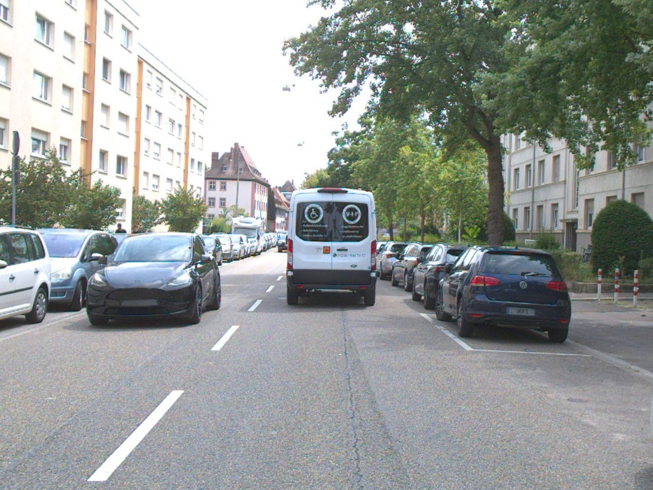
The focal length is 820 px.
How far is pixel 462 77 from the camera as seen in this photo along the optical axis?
1290 inches

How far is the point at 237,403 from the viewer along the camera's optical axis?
772 centimetres

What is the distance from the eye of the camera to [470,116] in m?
33.5

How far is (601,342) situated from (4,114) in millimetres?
32022

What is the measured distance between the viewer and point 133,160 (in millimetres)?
58111

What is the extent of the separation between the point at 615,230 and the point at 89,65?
34.2 metres

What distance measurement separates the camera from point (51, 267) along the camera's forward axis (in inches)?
597

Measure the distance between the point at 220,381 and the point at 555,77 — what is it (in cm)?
1112

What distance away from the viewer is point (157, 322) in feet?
48.9

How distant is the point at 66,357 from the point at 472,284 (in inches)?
242

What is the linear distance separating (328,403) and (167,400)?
1.55 metres

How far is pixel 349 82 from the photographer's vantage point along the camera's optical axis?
102ft

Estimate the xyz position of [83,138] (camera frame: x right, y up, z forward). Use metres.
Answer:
(-14.51, 6.08, 48.97)

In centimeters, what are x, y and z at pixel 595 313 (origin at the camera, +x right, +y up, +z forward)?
(633, -153, 1918)

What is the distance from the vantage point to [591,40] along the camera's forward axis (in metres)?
16.4

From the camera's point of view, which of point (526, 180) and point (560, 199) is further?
point (526, 180)

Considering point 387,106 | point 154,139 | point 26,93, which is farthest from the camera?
point 154,139

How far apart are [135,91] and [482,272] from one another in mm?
49224

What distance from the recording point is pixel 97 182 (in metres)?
44.0

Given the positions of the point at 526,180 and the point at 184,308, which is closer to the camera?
the point at 184,308

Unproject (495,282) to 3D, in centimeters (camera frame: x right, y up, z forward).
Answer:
(265, -55, 1273)

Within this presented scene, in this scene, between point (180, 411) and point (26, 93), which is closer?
point (180, 411)

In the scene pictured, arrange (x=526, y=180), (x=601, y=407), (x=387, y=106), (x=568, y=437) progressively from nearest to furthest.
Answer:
1. (x=568, y=437)
2. (x=601, y=407)
3. (x=387, y=106)
4. (x=526, y=180)
